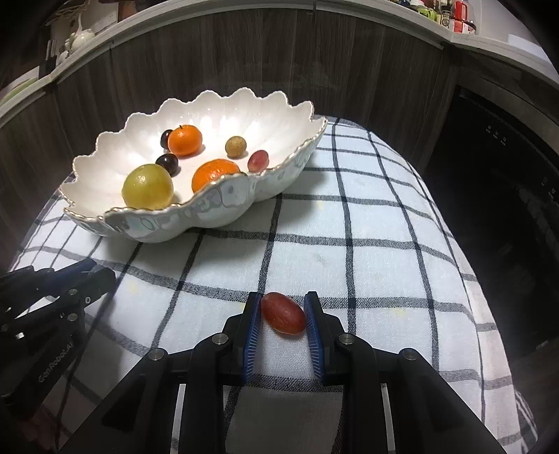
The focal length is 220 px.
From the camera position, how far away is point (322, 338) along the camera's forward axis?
7.6cm

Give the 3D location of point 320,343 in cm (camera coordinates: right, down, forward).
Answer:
(1.4, 3.8, 7.4)

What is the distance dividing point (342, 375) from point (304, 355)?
56 millimetres

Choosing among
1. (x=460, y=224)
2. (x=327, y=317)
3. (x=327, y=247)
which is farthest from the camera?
(x=460, y=224)

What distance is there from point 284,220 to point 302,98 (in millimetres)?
464

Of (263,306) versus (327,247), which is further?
(327,247)

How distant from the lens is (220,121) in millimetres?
277

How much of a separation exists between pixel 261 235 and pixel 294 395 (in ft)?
0.394

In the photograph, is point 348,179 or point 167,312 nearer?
point 167,312

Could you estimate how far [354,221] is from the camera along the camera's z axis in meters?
0.182

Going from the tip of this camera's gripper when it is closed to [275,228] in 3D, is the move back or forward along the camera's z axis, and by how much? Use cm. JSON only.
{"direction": "forward", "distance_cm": 4.8}

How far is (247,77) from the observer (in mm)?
433

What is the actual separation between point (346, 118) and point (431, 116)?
271mm

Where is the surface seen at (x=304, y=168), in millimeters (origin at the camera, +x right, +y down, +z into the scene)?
(26, -83, 237)

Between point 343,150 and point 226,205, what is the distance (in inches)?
8.40

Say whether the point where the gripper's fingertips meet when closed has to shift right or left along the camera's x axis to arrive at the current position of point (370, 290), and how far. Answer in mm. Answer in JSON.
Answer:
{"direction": "right", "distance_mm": 60}

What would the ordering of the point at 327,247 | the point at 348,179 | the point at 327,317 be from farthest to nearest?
1. the point at 348,179
2. the point at 327,247
3. the point at 327,317

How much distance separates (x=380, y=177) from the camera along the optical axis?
231mm

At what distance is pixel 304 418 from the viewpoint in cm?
8.7

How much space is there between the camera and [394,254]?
0.157m

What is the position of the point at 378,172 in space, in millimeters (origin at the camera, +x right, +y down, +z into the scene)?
(119, -85, 239)

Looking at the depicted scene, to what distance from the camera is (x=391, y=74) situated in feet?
1.251

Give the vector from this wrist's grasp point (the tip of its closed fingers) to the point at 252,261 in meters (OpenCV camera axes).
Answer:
(-0.023, -0.021, 0.027)

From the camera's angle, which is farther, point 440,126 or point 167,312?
point 440,126

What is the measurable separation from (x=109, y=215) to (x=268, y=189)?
0.105 m

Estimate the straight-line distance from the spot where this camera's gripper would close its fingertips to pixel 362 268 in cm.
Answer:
6.4

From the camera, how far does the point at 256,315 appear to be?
0.100 meters
